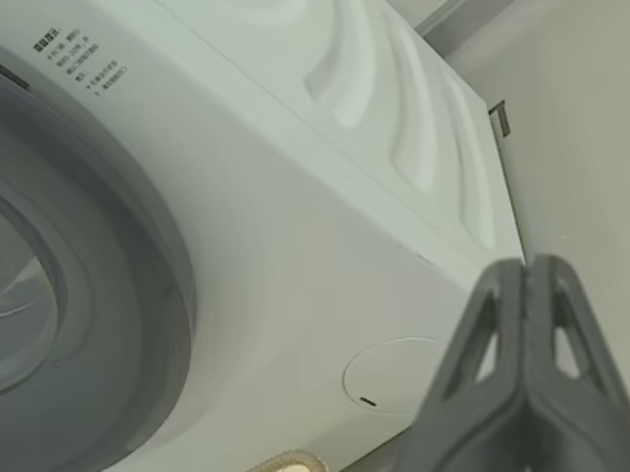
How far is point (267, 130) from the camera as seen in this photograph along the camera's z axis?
0.53 metres

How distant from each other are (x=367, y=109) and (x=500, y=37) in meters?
0.56

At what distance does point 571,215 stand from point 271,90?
0.36 m

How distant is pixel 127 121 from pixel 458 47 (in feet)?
2.65

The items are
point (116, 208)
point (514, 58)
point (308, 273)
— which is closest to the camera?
point (116, 208)

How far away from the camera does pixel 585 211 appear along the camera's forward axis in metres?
0.75

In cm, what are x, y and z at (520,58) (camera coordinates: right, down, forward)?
(28.8, -25.5, 105.4)

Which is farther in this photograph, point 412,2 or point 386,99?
point 412,2

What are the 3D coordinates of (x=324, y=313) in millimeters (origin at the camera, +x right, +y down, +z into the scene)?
(10, 62, 640)

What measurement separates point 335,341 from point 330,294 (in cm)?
5.4

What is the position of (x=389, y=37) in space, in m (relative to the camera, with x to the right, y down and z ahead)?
(0.077, -0.210, 0.812)

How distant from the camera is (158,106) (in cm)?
51.8

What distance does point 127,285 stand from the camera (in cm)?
57.4

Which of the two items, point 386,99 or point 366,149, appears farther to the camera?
point 386,99

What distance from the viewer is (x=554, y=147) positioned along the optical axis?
0.86 metres

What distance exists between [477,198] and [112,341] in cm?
33.7

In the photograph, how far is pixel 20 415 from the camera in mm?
709

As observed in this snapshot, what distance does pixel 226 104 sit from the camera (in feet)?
1.70

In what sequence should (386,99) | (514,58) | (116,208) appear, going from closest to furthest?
(116,208), (386,99), (514,58)

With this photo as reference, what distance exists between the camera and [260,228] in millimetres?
580

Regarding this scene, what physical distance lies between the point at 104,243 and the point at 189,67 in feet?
0.43

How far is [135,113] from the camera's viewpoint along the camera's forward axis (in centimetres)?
52.2
